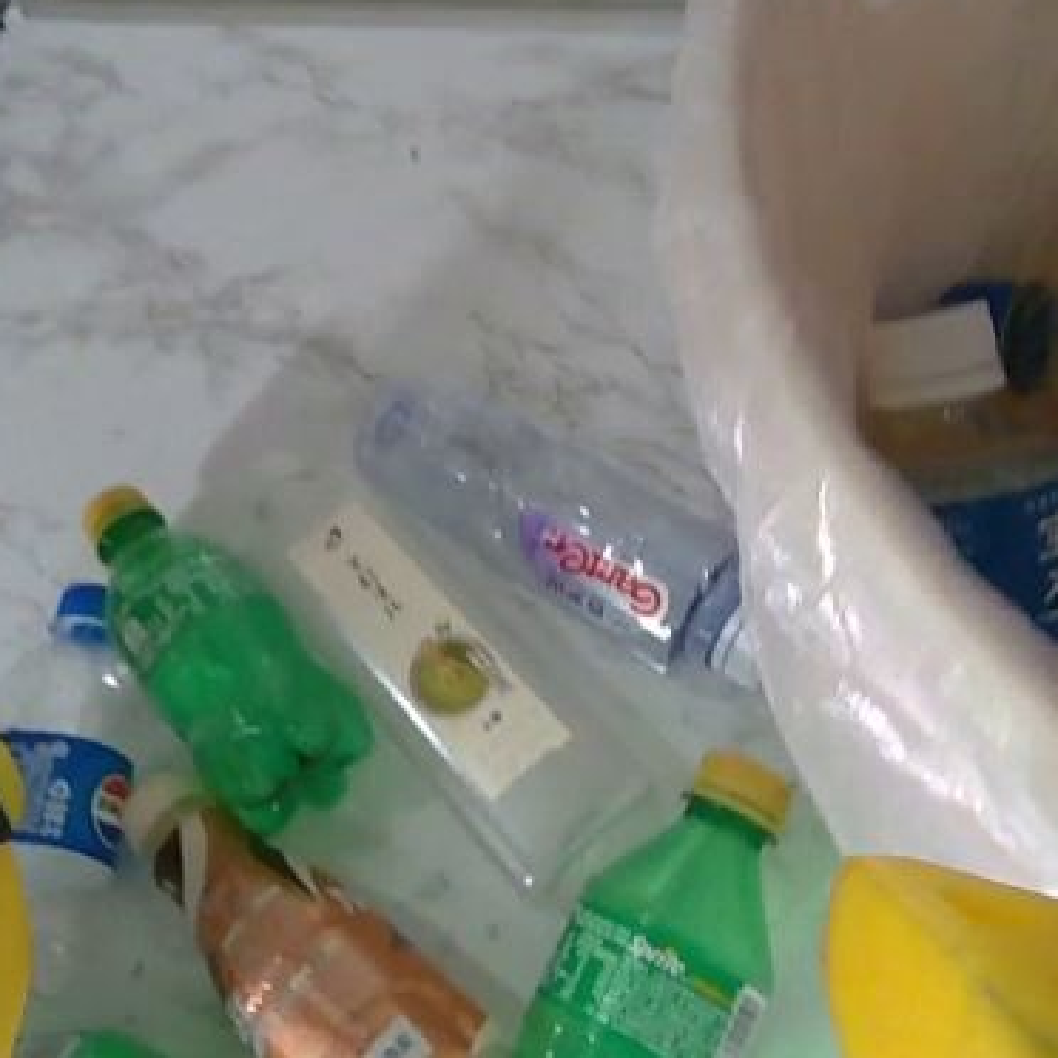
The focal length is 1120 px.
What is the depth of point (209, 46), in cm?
66.8
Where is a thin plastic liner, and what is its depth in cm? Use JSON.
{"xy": [1005, 29], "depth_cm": 23.2}
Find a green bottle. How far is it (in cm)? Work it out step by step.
Position in the image: (652, 996)
Edges: (564, 933), (755, 1021)
Size in the image = sqrt((755 - 564)^2 + (1021 - 933)^2) = 210 px
True size: about 5.8 cm
Distance = focal length * true size / size in the image = 1120 * 5.8 / 210 = 30.9 cm
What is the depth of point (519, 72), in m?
0.584
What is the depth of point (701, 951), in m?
0.316
